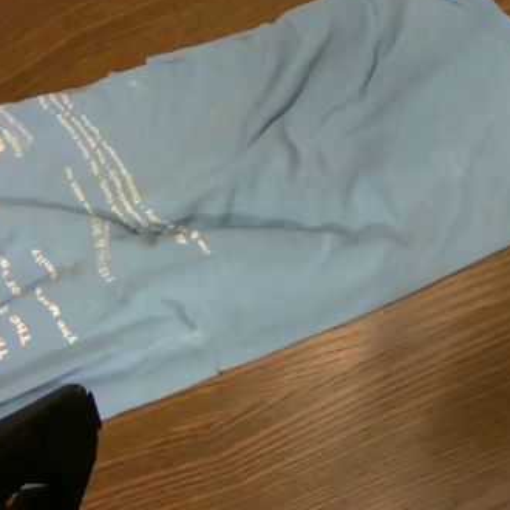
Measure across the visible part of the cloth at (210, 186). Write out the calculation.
True span ≈ 21.8 cm
Endpoints: (166, 54), (267, 353)
Span in the image = √((267 − 166)² + (353 − 54)²) = 316 px
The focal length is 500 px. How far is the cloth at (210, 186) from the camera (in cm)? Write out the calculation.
Distance from the camera = focal length × true span ÷ span in the image = 500 × 21.8 ÷ 316 = 34.5 cm
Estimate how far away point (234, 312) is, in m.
0.319
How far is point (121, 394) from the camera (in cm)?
32.6
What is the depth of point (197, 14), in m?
0.353
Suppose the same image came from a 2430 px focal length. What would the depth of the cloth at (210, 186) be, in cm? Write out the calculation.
Distance from the camera = focal length × true span ÷ span in the image = 2430 × 21.8 ÷ 316 = 167.6 cm
